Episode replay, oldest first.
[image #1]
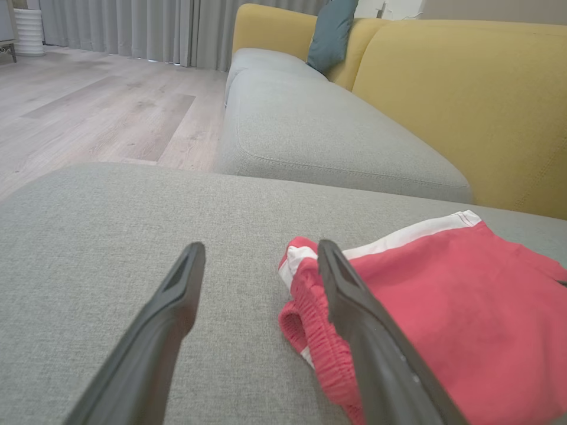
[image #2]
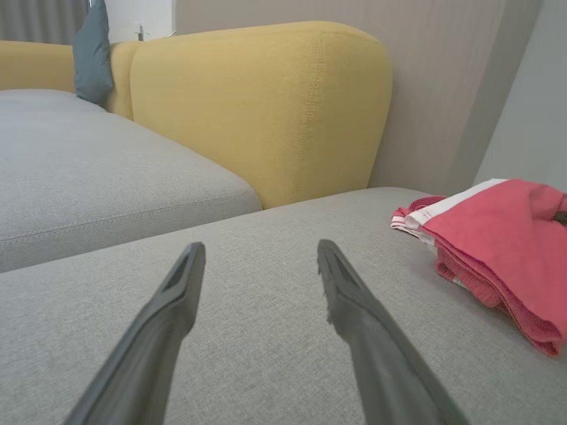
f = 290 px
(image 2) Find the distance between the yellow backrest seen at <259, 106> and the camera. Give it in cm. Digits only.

65.4

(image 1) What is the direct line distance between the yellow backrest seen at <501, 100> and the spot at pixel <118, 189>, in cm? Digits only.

80.8

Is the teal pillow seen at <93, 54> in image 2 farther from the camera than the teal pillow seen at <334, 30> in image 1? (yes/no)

No.

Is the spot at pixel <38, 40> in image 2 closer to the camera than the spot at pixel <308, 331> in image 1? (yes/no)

No.

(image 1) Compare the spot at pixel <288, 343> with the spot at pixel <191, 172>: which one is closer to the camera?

spot at pixel <288, 343>

